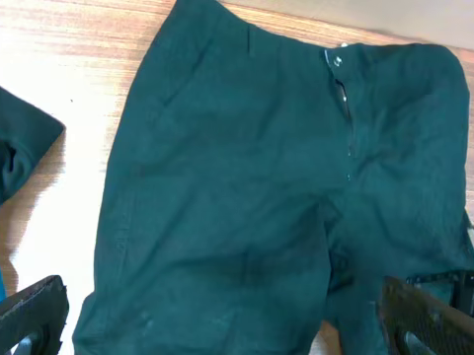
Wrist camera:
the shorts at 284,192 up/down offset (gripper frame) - Down 12.4 cm
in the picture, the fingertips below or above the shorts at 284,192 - Below
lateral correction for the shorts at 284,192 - Right 7.6 cm
